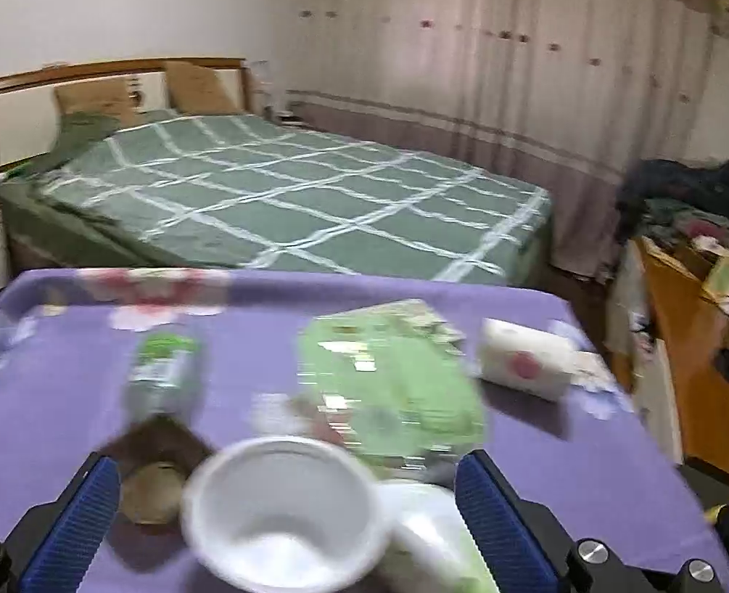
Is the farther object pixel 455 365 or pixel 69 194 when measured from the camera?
pixel 69 194

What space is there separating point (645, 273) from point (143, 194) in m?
1.79

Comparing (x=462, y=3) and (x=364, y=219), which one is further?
(x=462, y=3)

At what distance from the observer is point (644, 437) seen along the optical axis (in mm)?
356

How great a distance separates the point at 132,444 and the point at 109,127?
1.95 metres

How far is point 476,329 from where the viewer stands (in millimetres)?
464

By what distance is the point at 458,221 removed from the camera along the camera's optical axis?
4.467ft

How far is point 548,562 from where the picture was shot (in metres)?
0.07

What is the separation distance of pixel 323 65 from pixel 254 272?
3259 mm

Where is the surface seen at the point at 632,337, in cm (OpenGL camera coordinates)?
(100.0, -12.2, -142.8)

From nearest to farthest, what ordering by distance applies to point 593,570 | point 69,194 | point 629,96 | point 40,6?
point 593,570, point 69,194, point 40,6, point 629,96

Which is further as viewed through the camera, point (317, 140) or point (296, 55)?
point (296, 55)

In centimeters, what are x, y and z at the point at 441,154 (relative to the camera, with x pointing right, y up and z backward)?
(56.9, 100.5, -304.2)

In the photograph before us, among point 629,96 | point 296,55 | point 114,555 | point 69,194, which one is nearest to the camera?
point 114,555

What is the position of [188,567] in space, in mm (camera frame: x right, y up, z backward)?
(-91, -148, -198)

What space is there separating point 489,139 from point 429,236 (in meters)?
2.03

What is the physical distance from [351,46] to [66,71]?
2062mm

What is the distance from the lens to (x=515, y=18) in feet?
8.07

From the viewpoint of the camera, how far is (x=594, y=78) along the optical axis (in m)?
2.38

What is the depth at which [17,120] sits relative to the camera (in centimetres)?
149.9

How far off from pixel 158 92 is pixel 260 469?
2592 millimetres

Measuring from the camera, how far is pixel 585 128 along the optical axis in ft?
8.31

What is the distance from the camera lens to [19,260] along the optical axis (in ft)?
4.55
